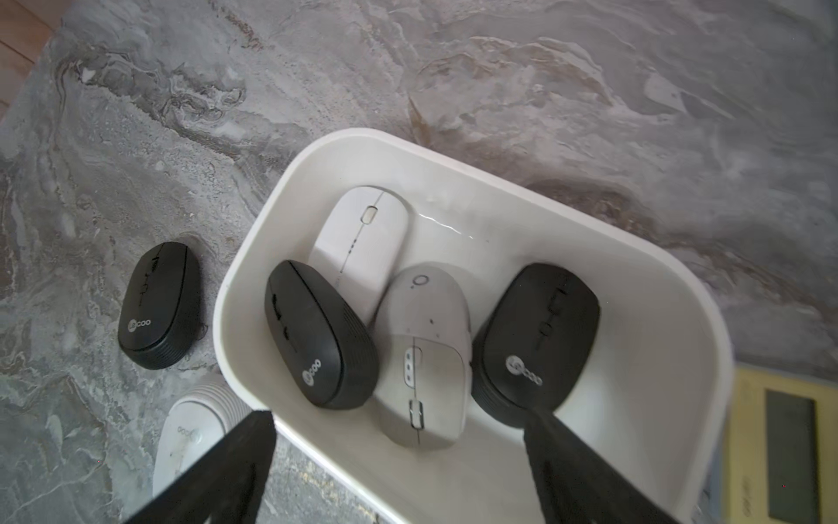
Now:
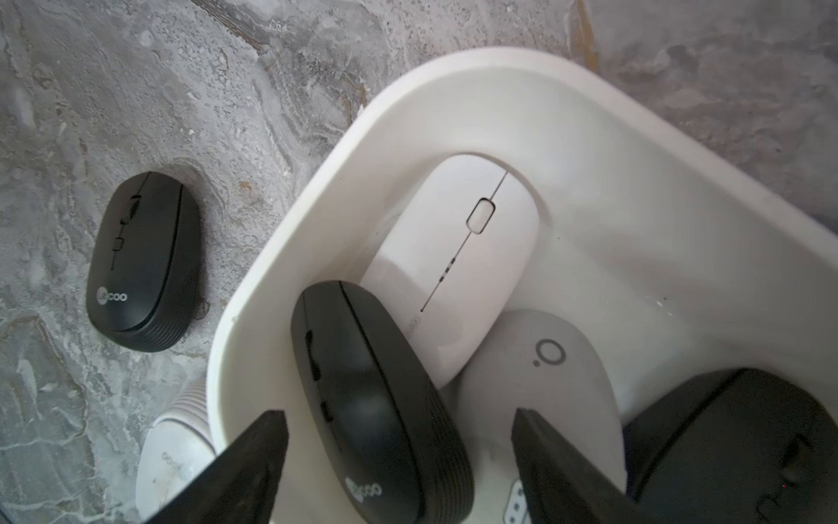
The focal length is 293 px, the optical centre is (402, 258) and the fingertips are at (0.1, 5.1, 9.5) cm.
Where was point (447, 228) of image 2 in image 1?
[349, 225]
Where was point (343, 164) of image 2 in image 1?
[280, 194]
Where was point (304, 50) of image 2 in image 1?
[262, 153]
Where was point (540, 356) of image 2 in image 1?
[414, 283]
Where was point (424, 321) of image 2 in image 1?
[344, 278]
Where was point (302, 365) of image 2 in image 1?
[270, 317]
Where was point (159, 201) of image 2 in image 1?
[171, 258]
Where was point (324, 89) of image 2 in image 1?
[277, 172]
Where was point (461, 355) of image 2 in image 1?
[374, 299]
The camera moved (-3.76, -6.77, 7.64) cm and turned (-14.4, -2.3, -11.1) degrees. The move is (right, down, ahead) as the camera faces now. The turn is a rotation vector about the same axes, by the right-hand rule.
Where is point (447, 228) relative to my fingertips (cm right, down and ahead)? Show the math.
In image 1: (349, 225)
Lens distortion: small
Corrected for the turn = (349, 225) rotated by (14.4, 2.3, 11.1) degrees = (373, 138)
Shift in y = 138 - 228 = -90 px
Pixels from centre = 138 - 258 = -120 px
Depth = (focal length · move down - pixels from centre · move ahead) / shift = (293 · (-6.77) - (-120) · 7.64) / (-90) = (-1983.61 - (-916.8)) / (-90) = -1066.81 / (-90) = 11.9 cm
Right of the camera = (x - centre x) · depth / focal length = (447 - 402) · 11.9 / 293 = 1.8 cm
Down from the camera = (y - centre y) · depth / focal length = (228 - 258) · 11.9 / 293 = -1.2 cm
From the fingertips = (right, down, depth) - fingertips = (1.8, -1.2, 11.9) - (0.1, 5.1, 9.5) = (1.7, -6.3, 2.4) cm
Would closing now pinch that exact spot? no
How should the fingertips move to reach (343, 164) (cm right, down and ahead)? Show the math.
In image 1: (280, 194)
Lens distortion: small
Corrected for the turn = (280, 194) rotated by (14.4, 2.3, 11.1) degrees = (305, 88)
Shift in y = 88 - 164 = -76 px
Pixels from centre = 88 - 258 = -170 px
Depth = (focal length · move down - pixels from centre · move ahead) / shift = (293 · (-6.77) - (-170) · 7.64) / (-76) = (-1983.61 - (-1298.8)) / (-76) = -684.81 / (-76) = 9.0 cm
Right of the camera ≈ -1.8 cm
Down from the camera ≈ -2.7 cm
From the fingertips = (right, down, depth) - fingertips = (-1.8, -2.7, 9.0) - (0.1, 5.1, 9.5) = (-1.9, -7.8, -0.5) cm
Would closing now pinch that exact spot? no
